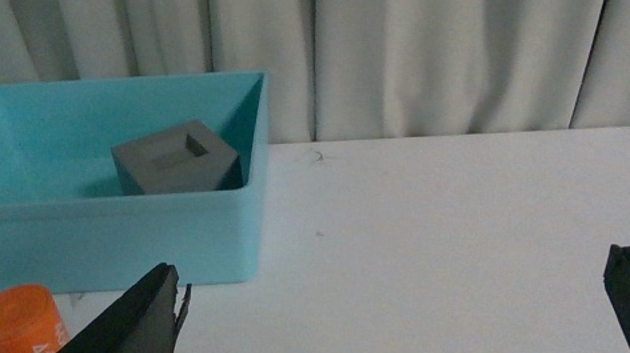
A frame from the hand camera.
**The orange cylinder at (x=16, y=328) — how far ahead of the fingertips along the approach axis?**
roughly 0.147 m

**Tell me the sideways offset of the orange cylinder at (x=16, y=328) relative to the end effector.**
left: 0.199 m

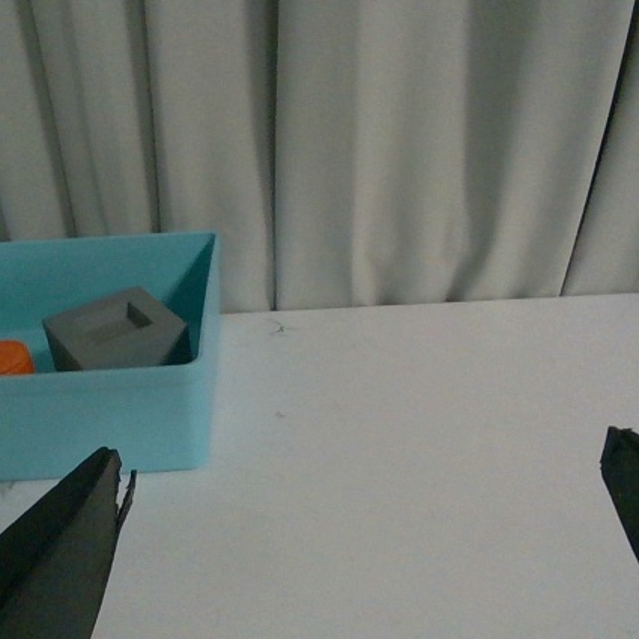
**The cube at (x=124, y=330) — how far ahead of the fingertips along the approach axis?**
roughly 0.356 m

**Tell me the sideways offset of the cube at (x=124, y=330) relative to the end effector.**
left: 0.149 m

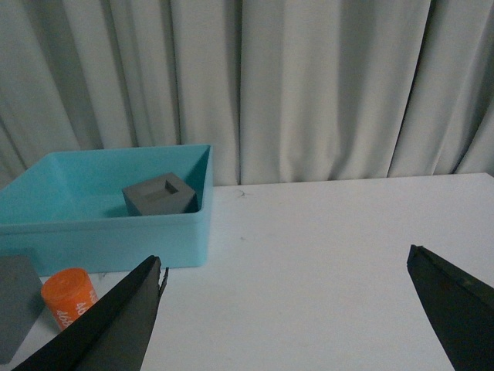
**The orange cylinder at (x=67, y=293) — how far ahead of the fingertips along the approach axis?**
roughly 0.147 m

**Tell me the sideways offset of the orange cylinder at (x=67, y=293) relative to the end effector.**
left: 0.199 m

